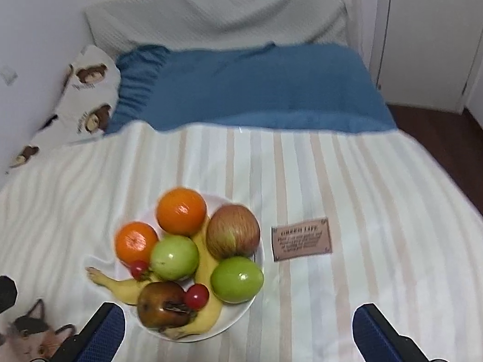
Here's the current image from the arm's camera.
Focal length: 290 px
Prompt: Moving the dark bruised fruit at pixel (161, 308) horizontally to reach the green apple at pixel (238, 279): right or left?
Response: right

Prompt: Is the green apple too wide to grasp if the fingers open to 3 centimetres?
Response: yes

